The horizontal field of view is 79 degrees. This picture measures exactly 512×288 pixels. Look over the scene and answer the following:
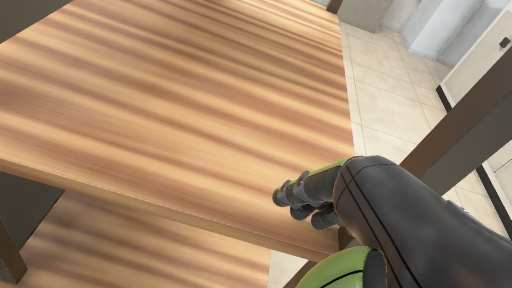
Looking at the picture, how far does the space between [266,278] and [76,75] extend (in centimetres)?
55.8

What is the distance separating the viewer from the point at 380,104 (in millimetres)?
2390

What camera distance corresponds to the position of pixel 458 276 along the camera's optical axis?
0.223 feet

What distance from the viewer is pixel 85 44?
45.1 cm

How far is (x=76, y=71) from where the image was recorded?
0.407 m

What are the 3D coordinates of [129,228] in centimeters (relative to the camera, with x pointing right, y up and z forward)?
(-28.1, -18.8, 69.4)

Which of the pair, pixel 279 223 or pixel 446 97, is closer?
pixel 279 223

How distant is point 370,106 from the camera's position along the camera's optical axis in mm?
2325

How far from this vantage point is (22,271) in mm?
569

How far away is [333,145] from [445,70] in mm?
3494

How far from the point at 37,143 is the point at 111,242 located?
16.21 inches

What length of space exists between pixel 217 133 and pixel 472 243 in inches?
13.63

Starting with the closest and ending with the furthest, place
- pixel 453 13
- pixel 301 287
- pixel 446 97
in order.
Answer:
1. pixel 301 287
2. pixel 446 97
3. pixel 453 13

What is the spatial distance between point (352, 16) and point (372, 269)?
367.9cm

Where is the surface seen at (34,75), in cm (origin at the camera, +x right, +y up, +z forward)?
(-27.0, 8.4, 38.1)

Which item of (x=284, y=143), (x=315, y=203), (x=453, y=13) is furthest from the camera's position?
(x=453, y=13)

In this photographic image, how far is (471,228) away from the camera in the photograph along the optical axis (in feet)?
0.270

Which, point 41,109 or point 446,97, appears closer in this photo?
point 41,109

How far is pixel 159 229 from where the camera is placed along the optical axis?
2.338 ft

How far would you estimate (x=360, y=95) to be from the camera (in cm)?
239.6

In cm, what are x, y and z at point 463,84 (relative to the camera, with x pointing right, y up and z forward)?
(167.6, 48.1, 252.1)

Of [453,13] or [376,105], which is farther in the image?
[453,13]

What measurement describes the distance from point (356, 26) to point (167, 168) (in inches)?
139.24
